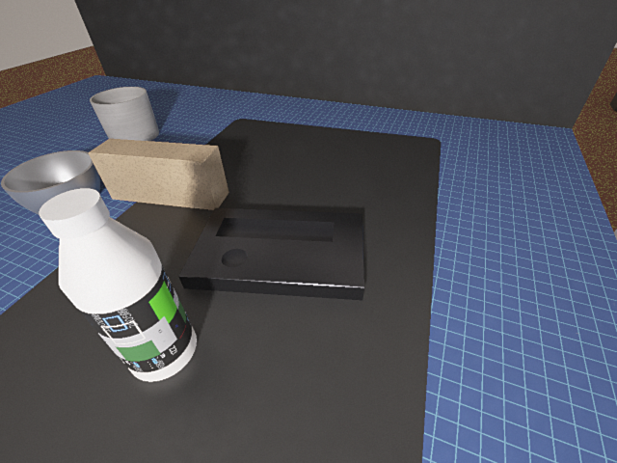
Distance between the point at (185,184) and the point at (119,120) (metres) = 0.258
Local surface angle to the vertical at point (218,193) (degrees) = 0
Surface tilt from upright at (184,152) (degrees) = 90
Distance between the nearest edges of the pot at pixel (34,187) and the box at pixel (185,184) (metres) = 0.018
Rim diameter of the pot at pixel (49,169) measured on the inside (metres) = 0.102
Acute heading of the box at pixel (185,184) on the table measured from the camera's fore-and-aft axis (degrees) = 76
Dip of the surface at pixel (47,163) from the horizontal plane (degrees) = 84
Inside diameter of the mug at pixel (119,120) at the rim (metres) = 0.087
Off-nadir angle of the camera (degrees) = 49
